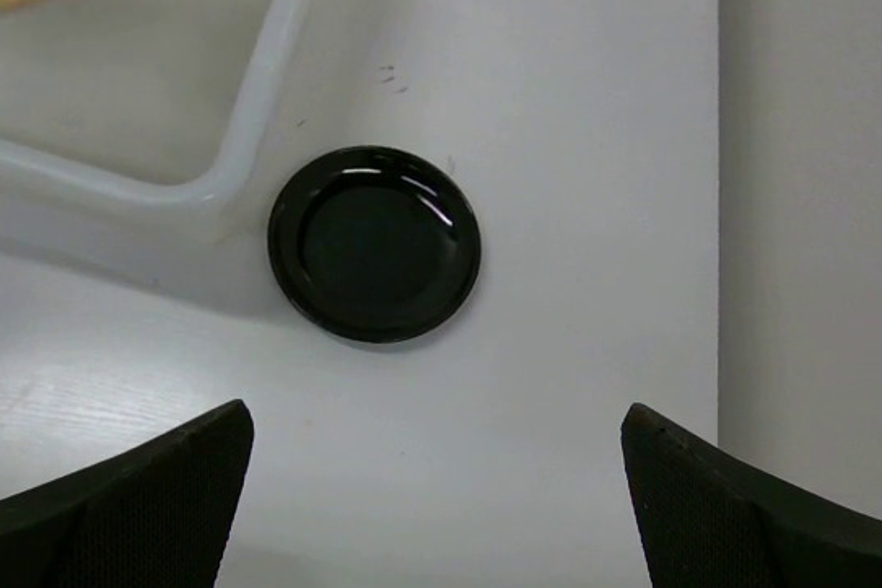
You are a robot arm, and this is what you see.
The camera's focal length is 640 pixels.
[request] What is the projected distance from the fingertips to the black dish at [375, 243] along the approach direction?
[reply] Approximately 25.8 cm
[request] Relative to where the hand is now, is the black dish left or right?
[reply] Left
